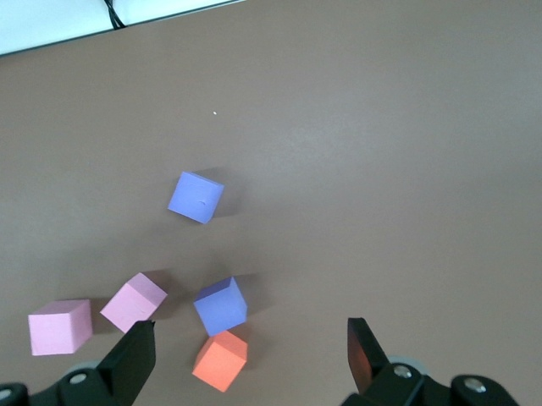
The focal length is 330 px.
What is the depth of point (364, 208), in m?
0.55
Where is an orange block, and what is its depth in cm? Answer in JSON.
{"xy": [219, 361], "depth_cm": 49.8}
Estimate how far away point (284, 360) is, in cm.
56.4
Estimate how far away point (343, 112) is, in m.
0.54
